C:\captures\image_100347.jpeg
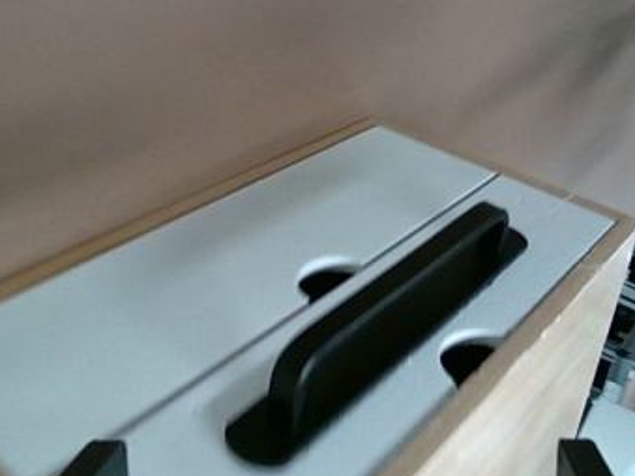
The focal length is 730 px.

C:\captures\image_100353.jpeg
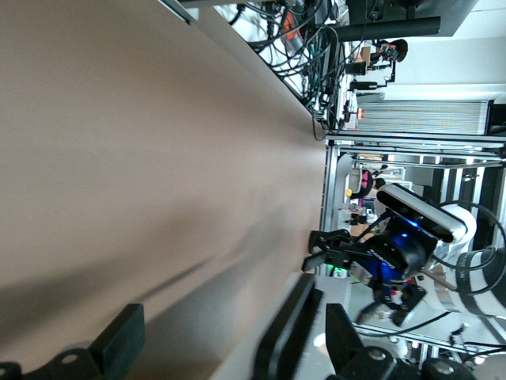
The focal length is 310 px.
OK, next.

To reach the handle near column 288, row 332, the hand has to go right.
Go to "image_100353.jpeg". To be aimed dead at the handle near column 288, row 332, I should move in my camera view down.
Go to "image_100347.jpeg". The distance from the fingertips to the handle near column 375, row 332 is 13 cm.
